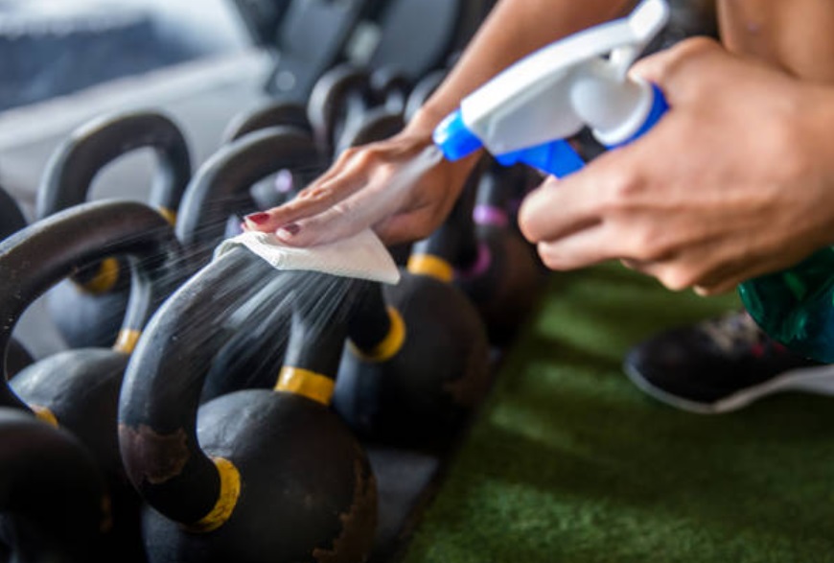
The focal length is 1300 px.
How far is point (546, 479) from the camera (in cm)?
129.1
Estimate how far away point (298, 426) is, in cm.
106.6
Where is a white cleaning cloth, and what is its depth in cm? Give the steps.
Pixel: (322, 256)
Edge pixels: (215, 248), (395, 264)
Size in pixels = √((395 − 215)² + (264 − 248)²) = 181 px
True size ≈ 13.9 cm
Depth = focal length × true size ÷ size in pixels = 1300 × 13.9 ÷ 181 = 99.8 cm
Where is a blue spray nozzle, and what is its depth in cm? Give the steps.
Pixel: (455, 137)
Edge pixels: (443, 120), (469, 154)
Size in pixels = √((469 − 443)² + (154 − 120)²) = 43 px
True size ≈ 3.0 cm
Depth = focal length × true size ÷ size in pixels = 1300 × 3.0 ÷ 43 = 90.7 cm
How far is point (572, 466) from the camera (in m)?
1.31
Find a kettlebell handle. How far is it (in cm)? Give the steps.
Pixel: (108, 149)
Edge pixels: (43, 175), (187, 145)
Size in pixels = √((187 − 43)² + (175 − 145)²) = 147 px
True size ≈ 14.3 cm
Depth = focal length × true size ÷ size in pixels = 1300 × 14.3 ÷ 147 = 126.5 cm
